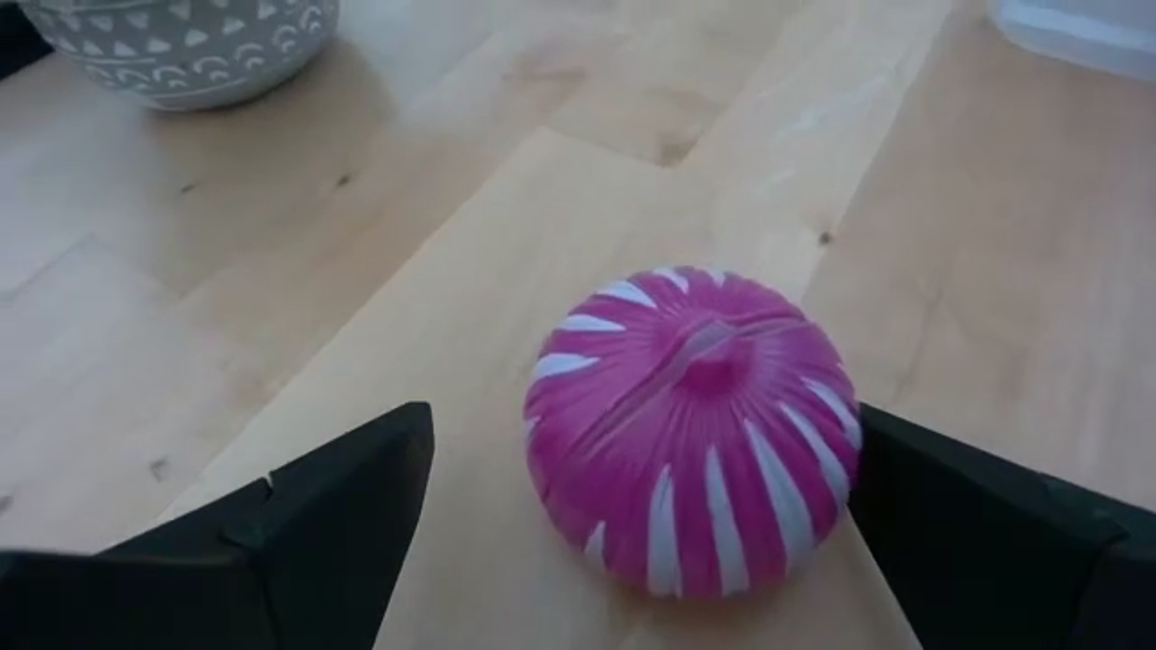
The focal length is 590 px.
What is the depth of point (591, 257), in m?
0.150
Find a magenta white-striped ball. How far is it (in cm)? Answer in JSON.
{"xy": [692, 430], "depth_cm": 8.0}
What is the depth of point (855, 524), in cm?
10.8
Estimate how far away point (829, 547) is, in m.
0.106
